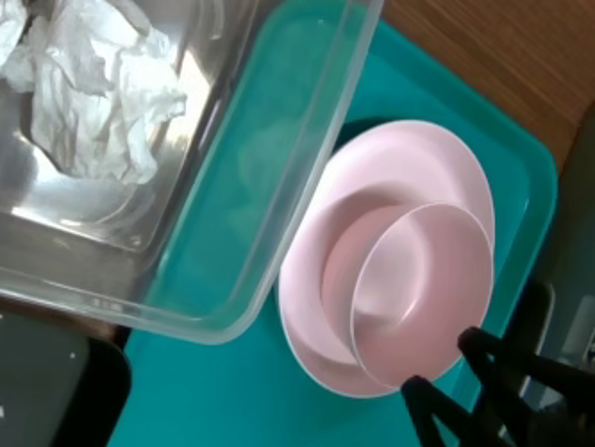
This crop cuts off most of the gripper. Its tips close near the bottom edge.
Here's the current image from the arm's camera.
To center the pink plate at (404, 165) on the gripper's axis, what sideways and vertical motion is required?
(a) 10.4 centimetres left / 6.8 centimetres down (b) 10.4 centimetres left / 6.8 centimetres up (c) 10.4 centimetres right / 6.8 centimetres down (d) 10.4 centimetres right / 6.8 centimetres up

c

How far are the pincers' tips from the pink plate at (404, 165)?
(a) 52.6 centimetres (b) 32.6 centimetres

b

